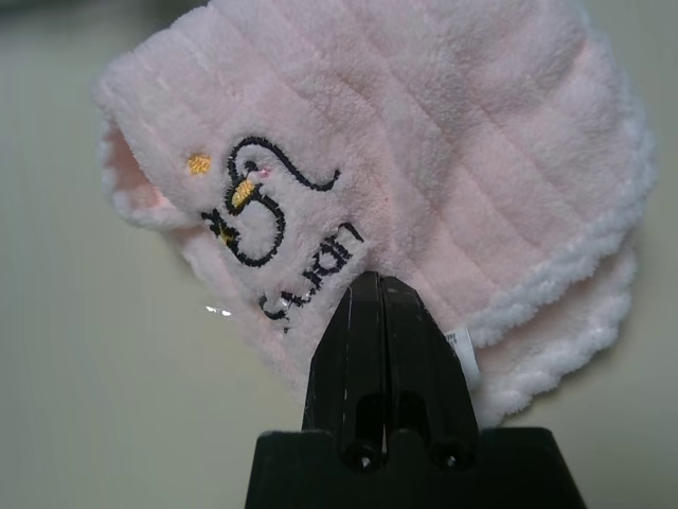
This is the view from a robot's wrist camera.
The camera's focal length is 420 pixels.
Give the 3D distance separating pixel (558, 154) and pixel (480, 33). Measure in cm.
3.9 centimeters

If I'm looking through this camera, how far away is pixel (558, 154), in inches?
4.5 inches

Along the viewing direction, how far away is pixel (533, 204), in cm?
11.6 centimeters

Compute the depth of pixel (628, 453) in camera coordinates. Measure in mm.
120 millimeters

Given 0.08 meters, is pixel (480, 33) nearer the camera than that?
nope

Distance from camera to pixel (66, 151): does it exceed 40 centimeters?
nope

